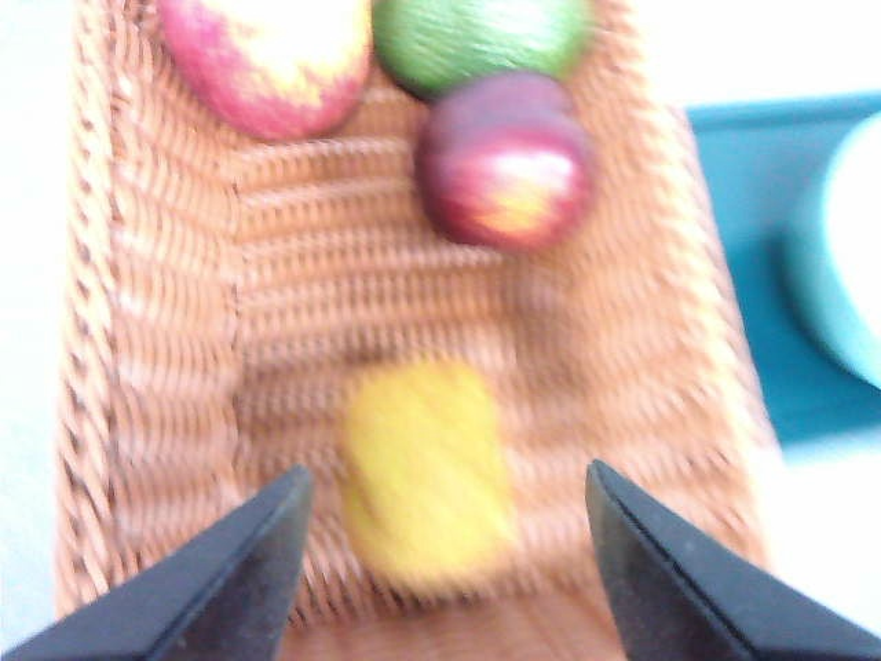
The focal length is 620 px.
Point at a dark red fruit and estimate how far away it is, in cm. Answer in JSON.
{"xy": [505, 160], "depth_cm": 20.3}
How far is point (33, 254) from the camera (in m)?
0.242
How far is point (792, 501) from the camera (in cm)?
25.0
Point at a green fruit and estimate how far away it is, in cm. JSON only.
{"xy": [475, 35], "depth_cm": 22.2}
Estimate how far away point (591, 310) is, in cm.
23.4
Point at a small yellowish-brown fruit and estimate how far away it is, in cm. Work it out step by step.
Pixel: (424, 475)
Edge pixels: (412, 362), (437, 589)
Span in the image = sqrt((437 - 412)**2 + (589 - 362)**2) = 228 px
Physical span ~ 6.7 cm
Distance from the camera = focal length * physical span / span in the image = 620 * 6.7 / 228 = 18.2 cm
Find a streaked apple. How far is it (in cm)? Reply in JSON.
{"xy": [269, 62], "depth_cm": 20.4}
